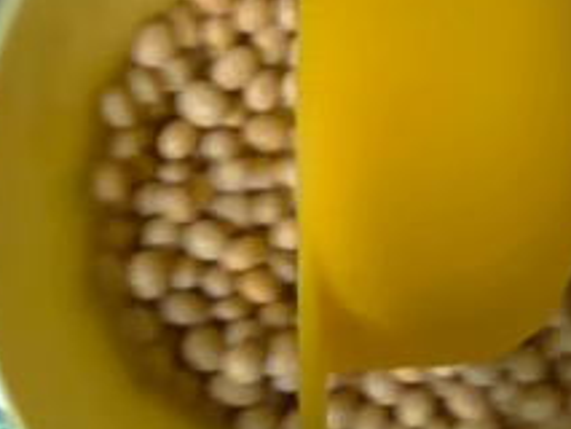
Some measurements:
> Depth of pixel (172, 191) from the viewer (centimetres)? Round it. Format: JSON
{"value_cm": 15}
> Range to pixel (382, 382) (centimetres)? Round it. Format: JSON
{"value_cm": 15}
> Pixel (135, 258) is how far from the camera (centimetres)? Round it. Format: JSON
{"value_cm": 15}
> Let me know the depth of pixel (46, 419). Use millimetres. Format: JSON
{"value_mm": 125}
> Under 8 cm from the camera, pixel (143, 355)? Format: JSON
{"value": false}
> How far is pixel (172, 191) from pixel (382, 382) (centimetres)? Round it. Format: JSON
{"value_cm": 5}
